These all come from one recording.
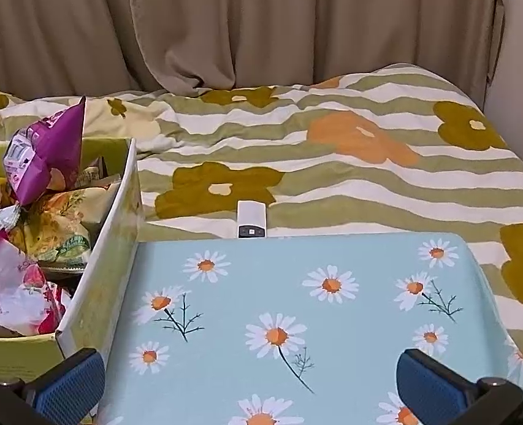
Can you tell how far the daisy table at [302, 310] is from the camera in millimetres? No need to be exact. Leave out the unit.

471

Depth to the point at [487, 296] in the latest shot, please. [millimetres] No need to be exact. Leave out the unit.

445

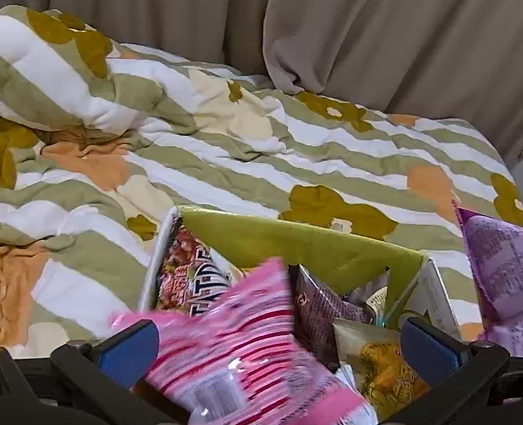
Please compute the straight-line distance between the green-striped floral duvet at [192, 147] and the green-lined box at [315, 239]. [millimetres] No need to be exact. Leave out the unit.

585

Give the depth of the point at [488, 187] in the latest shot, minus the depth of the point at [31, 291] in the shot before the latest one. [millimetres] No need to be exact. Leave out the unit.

790

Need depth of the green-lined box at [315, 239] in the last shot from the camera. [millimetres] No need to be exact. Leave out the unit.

337

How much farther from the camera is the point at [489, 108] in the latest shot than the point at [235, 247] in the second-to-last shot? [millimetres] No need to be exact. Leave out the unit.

777

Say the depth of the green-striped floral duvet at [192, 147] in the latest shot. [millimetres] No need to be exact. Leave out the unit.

857

